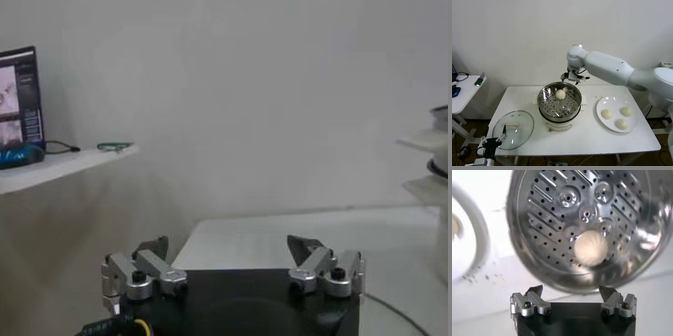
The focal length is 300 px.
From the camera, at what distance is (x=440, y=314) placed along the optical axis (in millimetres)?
340

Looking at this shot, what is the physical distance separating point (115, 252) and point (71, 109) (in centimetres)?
40.9

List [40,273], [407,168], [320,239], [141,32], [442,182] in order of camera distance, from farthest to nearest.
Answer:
[40,273], [141,32], [407,168], [320,239], [442,182]

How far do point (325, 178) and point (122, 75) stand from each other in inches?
21.66

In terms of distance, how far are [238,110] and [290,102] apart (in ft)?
0.387

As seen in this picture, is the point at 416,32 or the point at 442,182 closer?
the point at 442,182

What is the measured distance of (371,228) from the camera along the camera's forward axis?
578 millimetres

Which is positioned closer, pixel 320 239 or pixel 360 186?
pixel 320 239

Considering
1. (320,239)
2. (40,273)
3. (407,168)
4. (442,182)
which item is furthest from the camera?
(40,273)

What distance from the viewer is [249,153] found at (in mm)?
715

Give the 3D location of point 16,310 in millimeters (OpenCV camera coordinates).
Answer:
(-674, 461, 938)

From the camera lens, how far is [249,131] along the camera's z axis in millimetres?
706

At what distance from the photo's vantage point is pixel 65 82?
77.0 cm

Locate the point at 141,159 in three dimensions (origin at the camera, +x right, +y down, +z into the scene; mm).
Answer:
(-212, -22, 768)

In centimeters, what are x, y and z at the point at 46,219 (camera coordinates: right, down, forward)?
(-52.2, 15.1, 85.5)

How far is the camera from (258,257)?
1.707ft

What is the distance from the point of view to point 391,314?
348 mm

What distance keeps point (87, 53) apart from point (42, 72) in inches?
5.74

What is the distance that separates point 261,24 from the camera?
658mm

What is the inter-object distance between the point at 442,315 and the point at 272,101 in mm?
485

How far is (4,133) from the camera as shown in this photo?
0.713m

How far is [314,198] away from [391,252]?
240mm
